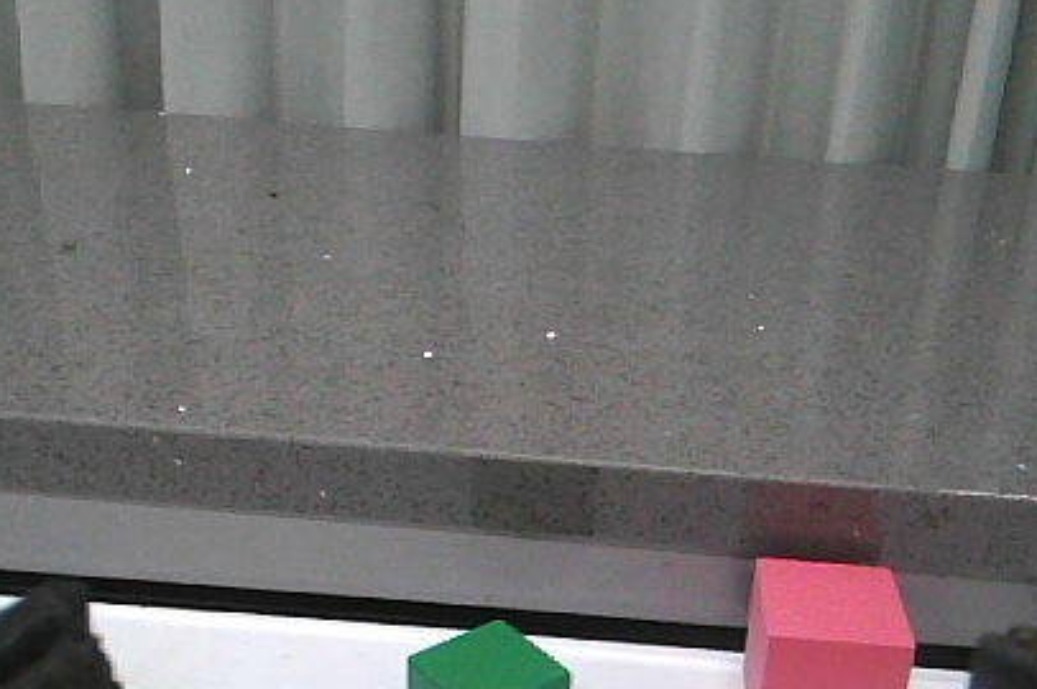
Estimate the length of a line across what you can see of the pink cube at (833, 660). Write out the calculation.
True size ≈ 6.8 cm
Endpoints: (746, 653), (911, 667)
Apparent size = √((911 - 746)² + (667 - 653)²) = 166 px
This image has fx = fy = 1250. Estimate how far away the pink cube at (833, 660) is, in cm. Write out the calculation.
Depth = focal length · true size / apparent size = 1250 · 6.8 / 166 = 51.2 cm
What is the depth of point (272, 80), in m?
1.16
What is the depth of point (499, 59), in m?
1.12
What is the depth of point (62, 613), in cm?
8.9
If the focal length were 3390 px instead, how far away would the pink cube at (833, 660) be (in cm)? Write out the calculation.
Depth = focal length · true size / apparent size = 3390 · 6.8 / 166 = 138.9 cm
